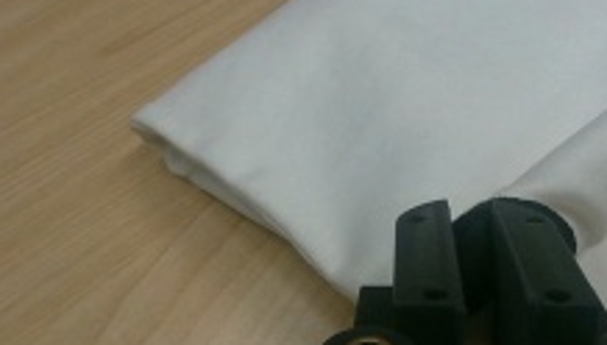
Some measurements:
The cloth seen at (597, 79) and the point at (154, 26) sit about 17.3cm from each other.
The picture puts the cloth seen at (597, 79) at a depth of 16.5cm.
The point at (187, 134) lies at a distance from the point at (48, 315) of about 6.2cm.
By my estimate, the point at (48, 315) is 17.6cm from the camera.
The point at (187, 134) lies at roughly 18.5cm from the camera.
